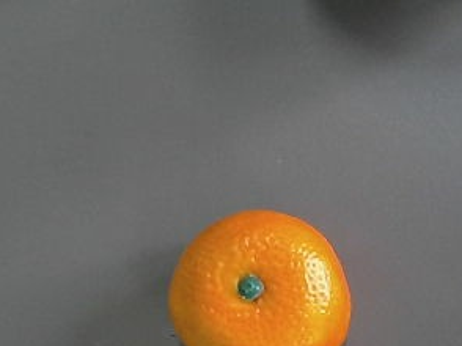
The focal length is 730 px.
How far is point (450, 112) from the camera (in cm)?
33.1
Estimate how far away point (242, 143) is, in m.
0.34
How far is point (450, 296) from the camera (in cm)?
31.7
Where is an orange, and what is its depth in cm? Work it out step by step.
Pixel: (260, 293)
Opposite edges: (181, 339), (339, 260)
Size in the image = sqrt((339 - 181)^2 + (339 - 260)^2) = 177 px
Real size: about 6.7 cm
Depth = focal length * real size / size in the image = 730 * 6.7 / 177 = 27.6 cm
